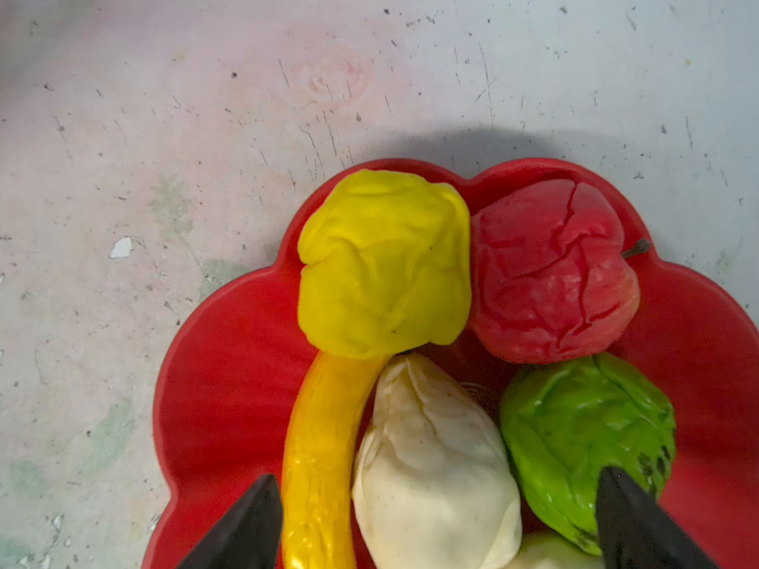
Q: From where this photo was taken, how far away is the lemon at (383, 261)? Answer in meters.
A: 0.135
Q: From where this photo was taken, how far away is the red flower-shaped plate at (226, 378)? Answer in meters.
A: 0.179
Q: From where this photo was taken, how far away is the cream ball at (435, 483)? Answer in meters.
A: 0.147
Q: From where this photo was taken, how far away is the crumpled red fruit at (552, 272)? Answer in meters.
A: 0.149
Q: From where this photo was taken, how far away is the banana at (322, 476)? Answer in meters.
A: 0.165
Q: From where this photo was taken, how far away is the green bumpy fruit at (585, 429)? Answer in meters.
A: 0.153
